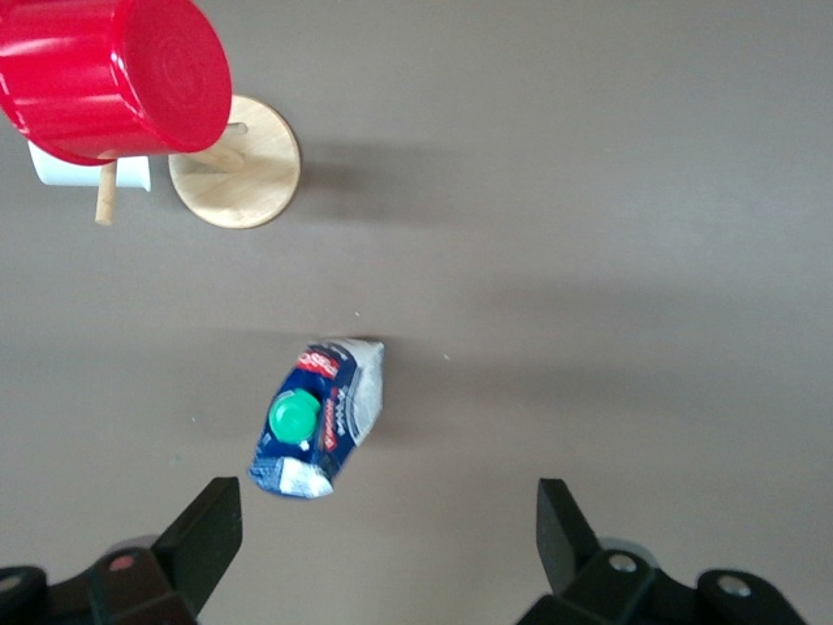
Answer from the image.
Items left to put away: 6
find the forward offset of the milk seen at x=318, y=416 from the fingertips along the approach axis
6.9 inches
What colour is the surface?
Grey
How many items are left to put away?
6 items
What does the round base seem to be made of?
It seems to be made of light-coloured wood.
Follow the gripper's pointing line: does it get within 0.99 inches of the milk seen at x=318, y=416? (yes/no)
no
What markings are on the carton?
It has red and white printed markings on a dark blue background.
